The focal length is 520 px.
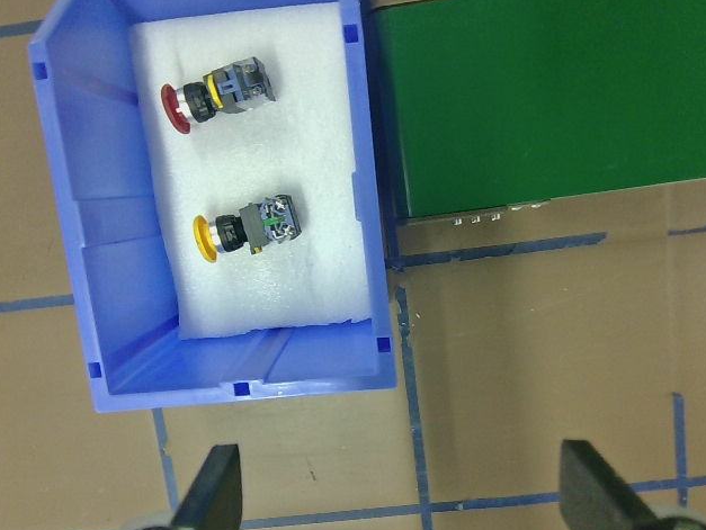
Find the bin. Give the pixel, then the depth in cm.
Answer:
(95, 254), 35.1 cm

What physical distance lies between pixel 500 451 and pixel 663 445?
150 mm

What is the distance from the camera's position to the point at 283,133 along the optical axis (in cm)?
42.3

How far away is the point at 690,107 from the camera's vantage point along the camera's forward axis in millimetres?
367

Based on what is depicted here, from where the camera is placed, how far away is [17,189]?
17.75 inches

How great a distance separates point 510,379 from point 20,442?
461 mm

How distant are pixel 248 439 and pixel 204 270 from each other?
0.166m

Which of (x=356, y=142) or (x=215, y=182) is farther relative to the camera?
(x=215, y=182)

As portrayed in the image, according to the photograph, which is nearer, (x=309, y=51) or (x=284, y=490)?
(x=309, y=51)

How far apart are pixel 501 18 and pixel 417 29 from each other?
2.34 inches

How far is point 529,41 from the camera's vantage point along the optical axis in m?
0.366

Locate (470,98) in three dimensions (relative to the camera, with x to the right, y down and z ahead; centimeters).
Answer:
(8.4, -12.0, 37.4)

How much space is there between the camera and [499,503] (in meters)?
0.490

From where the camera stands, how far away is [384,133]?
0.424 metres

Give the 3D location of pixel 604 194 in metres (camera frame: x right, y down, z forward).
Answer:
(0.212, -0.060, 0.437)

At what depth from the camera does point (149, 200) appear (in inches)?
16.64

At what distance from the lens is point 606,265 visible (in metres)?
0.448

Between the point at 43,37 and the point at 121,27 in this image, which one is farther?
the point at 121,27
